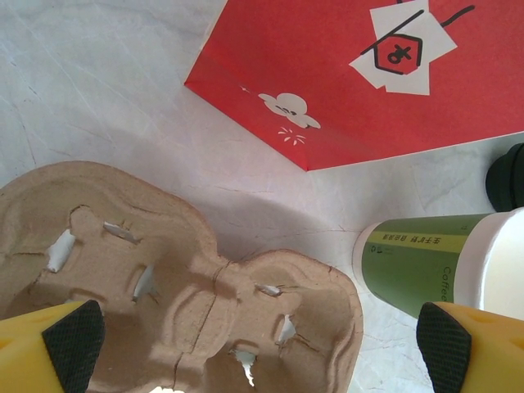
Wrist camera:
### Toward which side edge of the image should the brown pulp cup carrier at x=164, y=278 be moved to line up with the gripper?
Right.

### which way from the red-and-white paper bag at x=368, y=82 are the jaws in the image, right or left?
Left.

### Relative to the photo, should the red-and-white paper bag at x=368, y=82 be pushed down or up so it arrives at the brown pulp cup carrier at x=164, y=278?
Down.

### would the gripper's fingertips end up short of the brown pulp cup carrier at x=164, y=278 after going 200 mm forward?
Nope.

